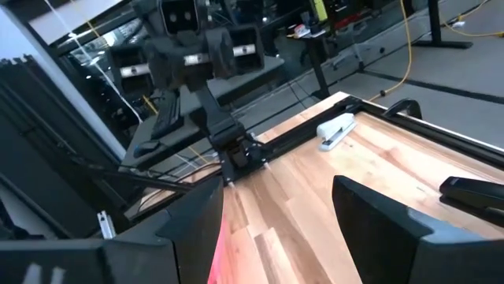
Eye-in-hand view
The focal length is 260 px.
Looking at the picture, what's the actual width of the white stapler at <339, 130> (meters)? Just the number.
0.058
